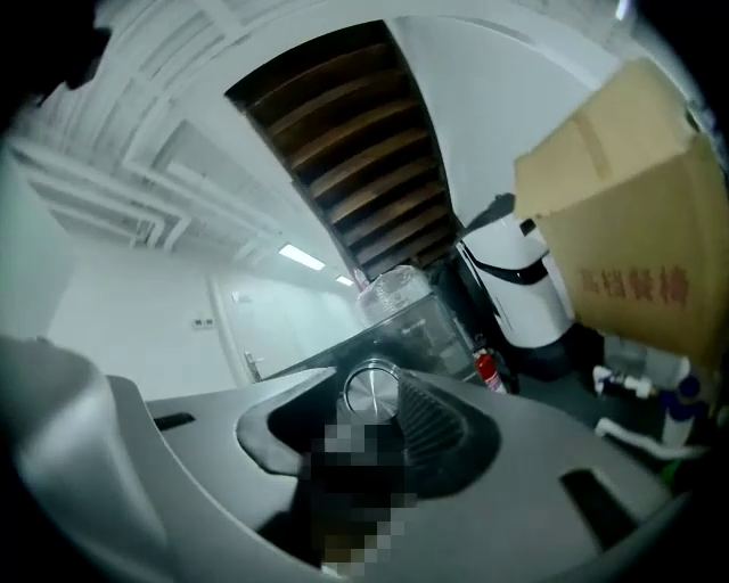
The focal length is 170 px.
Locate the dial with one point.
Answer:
[371,391]

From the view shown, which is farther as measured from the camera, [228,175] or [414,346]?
[228,175]

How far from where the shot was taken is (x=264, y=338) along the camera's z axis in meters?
1.759

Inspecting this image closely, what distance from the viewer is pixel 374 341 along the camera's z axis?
179mm

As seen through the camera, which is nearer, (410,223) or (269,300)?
(410,223)

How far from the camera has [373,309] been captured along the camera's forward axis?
1099mm

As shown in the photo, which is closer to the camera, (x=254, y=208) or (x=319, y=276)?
(x=254, y=208)

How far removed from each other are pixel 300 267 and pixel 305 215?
4.541 ft

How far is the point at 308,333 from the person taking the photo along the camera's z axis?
2.635m

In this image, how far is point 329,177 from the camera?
122.4 cm

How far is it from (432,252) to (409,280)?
1.212 m

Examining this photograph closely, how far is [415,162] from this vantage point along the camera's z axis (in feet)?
4.382

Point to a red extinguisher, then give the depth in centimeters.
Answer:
[486, 367], 78.0 centimeters

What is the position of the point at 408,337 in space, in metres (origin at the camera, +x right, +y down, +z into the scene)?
(0.044, 0.050, 0.171)

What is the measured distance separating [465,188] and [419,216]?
21.64 inches

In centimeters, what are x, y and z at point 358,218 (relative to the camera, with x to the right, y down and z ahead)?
(-7.3, -67.9, 157.7)

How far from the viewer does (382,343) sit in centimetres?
17.7

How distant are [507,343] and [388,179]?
160.7 centimetres

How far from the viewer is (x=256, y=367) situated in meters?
1.453
